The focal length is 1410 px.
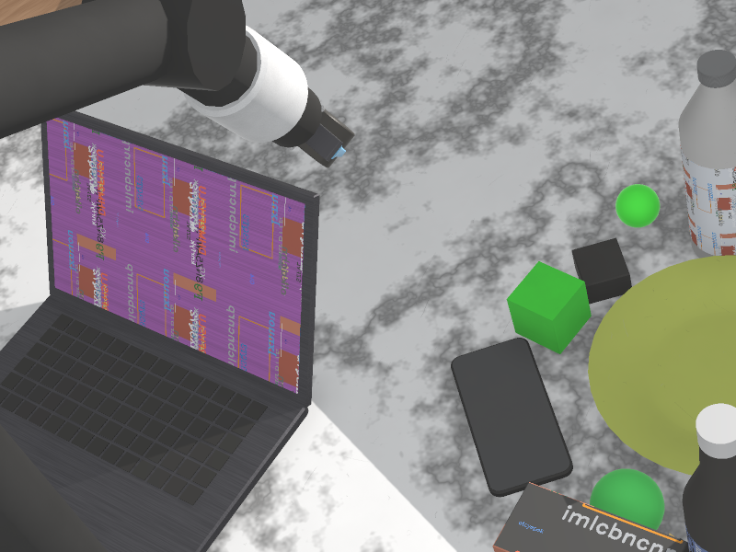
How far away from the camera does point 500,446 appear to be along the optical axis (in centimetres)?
117.0

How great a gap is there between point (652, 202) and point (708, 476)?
0.415 meters

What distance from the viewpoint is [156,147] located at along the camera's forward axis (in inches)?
49.03

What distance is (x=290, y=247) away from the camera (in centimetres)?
118.7

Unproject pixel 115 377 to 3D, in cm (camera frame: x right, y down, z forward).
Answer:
(-23.6, 9.5, 131.6)

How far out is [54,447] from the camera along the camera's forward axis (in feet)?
4.200

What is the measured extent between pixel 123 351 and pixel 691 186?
0.544 m

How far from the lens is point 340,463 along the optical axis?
120.8cm

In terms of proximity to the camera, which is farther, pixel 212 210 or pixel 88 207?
pixel 88 207

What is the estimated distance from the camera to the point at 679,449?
1122 millimetres

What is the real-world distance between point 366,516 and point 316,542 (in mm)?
47

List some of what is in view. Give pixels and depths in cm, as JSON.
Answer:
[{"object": "laptop", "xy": [162, 334], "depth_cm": 132.5}, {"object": "phone", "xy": [511, 418], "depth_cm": 118.6}]

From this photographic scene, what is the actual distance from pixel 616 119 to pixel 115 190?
49.2cm

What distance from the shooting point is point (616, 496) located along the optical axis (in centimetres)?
106.1

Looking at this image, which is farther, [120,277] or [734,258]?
[120,277]

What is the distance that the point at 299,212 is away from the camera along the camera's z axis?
3.831ft

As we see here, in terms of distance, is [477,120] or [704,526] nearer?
[704,526]

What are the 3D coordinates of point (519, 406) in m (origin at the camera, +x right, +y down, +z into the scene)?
(0.128, 0.110, 1.191)
